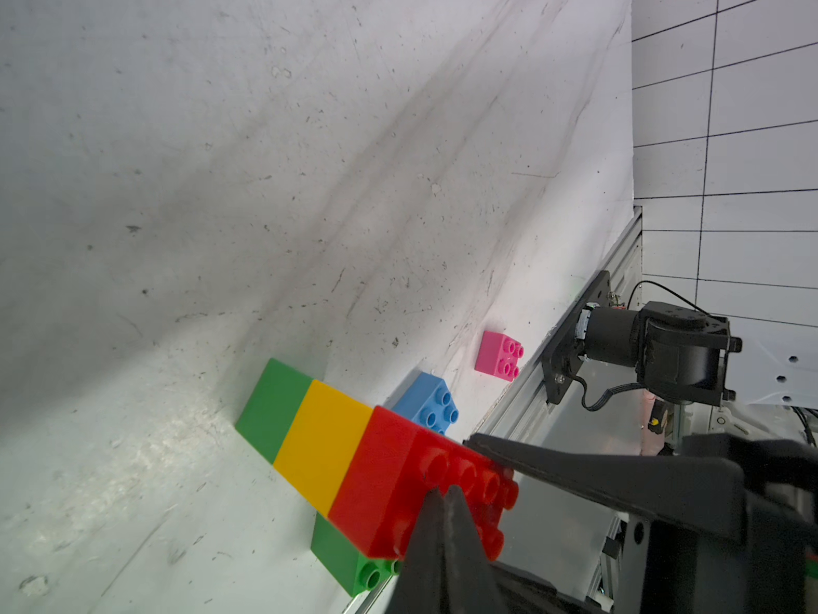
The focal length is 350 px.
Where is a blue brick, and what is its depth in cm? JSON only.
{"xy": [427, 404], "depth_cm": 21.7}
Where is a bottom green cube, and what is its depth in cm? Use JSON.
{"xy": [357, 571], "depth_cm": 16.4}
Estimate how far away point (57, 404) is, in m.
0.110
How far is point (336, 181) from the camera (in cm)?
17.4
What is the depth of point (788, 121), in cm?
44.5
